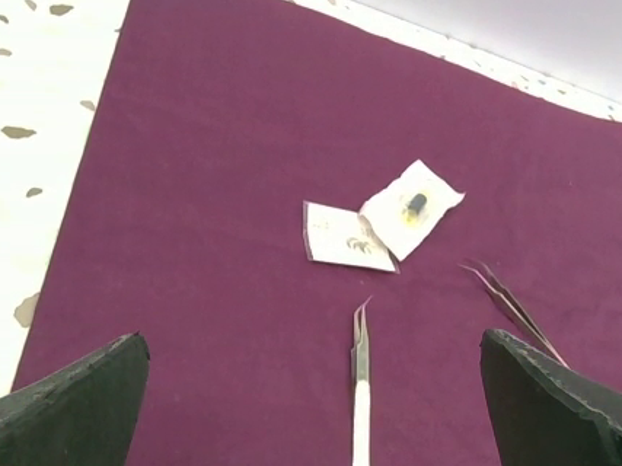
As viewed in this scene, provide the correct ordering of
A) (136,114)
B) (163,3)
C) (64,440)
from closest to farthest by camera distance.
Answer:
(64,440) < (136,114) < (163,3)

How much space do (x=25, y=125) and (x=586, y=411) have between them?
0.370 metres

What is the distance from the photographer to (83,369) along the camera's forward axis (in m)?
0.118

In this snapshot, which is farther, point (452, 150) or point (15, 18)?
point (452, 150)

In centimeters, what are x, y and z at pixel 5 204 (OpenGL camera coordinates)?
(-17.2, 1.6, -32.9)

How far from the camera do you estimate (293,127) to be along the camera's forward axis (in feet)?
1.511

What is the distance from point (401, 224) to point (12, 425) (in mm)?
364

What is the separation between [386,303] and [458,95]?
0.299 metres

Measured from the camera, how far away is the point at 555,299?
0.458 m

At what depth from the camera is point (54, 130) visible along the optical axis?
37.4 cm

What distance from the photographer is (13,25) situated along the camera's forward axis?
0.416 m

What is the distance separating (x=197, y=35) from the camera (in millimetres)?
484

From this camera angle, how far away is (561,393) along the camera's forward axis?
3.73 inches

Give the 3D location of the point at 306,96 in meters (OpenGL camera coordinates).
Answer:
(-0.003, 0.117, -0.491)

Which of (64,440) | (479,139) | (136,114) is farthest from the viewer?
(479,139)

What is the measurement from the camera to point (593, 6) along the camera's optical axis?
64.7 centimetres

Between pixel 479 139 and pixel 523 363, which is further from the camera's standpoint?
pixel 479 139

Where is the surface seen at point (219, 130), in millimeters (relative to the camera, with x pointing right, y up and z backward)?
(-67, 76, -427)

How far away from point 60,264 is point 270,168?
0.537ft

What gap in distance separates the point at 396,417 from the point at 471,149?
0.297 metres

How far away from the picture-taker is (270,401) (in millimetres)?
315

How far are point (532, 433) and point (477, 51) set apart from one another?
64.4 cm
